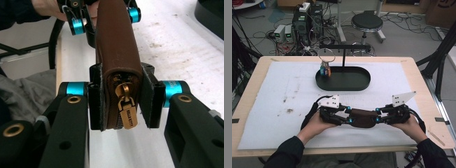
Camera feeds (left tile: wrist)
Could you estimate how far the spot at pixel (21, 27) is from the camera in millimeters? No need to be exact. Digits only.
2047
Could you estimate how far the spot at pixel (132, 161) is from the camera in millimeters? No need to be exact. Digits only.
162
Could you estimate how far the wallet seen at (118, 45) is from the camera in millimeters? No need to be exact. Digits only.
107
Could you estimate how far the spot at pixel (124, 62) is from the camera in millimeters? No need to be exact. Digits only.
99
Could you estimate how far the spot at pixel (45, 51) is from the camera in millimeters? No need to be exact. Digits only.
1622
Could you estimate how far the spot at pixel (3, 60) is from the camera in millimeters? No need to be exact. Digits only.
1626
